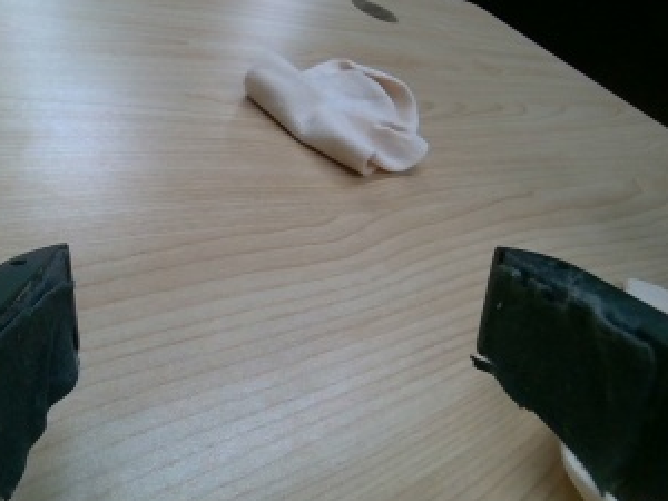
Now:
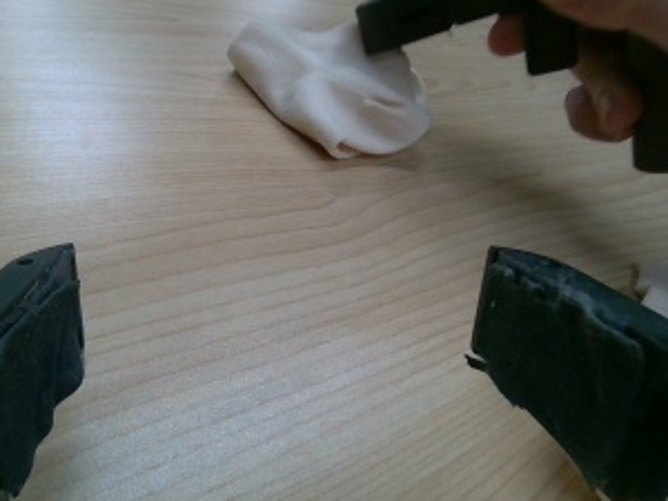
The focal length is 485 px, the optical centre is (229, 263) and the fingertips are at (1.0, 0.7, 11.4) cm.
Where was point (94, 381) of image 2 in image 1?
[114, 384]
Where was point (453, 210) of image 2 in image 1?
[448, 228]
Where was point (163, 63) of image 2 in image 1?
[175, 85]
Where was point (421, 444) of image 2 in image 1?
[418, 447]
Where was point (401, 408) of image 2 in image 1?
[400, 413]
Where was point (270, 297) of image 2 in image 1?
[275, 308]
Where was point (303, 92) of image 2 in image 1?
[325, 117]
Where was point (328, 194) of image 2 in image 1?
[330, 212]
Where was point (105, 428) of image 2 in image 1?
[127, 426]
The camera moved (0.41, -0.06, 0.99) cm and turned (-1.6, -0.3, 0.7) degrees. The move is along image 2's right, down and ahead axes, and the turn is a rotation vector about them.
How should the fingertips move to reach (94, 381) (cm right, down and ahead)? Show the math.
In image 1: (114, 384)
Lens distortion: small
With the camera's turn undone = (114, 384) rotated by (1.6, 0.3, -0.7) degrees = (119, 371)
Disparity in x = 119 - 94 = 25 px
Pixels from centre = 119 - 229 = -110 px
Depth = (focal length * move right - pixels from centre * move ahead) / disparity = (485 * 0.41 - (-110) * 0.99) / 25 = (198.85 - (-108.9)) / 25 = 307.75 / 25 = 12.3 cm
Right of the camera = (x - centre x) * depth / focal length = (94 - 229) * 12.3 / 485 = -3.4 cm
Down from the camera = (y - centre y) * depth / focal length = (381 - 263) * 12.3 / 485 = 3.0 cm
Offset = (right, down, depth) - fingertips = (-3.4, 3.0, 12.3) - (1.0, 0.7, 11.4) = (-4.4, 2.3, 0.9) cm
Between the fingers? no
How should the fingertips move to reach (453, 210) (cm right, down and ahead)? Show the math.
In image 1: (448, 228)
Lens distortion: small
With the camera's turn undone = (448, 228) rotated by (1.6, 0.3, -0.7) degrees = (451, 212)
Disparity in x = 451 - 453 = -2 px, too small to triangulate
Depth ≈ 22.1 cm
Right of the camera = (x - centre x) * depth / focal length = (453 - 229) * 22.1 / 485 = 10.2 cm
Down from the camera = (y - centre y) * depth / focal length = (210 - 263) * 22.1 / 485 = -2.4 cm
Offset = (right, down, depth) - fingertips = (10.2, -2.4, 22.1) - (1.0, 0.7, 11.4) = (9.2, -3.1, 10.7) cm
Between the fingers? no
